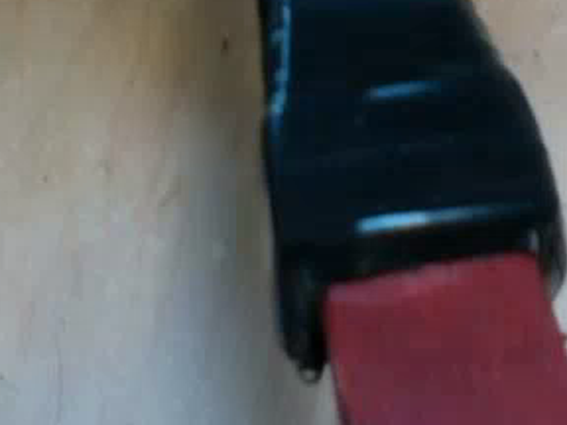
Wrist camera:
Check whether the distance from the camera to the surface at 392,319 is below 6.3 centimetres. no
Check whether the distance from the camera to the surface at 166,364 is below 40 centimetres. yes
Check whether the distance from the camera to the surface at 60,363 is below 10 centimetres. no
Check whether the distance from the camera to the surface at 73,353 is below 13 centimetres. no
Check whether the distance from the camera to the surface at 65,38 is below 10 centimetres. no
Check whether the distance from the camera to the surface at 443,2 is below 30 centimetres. yes
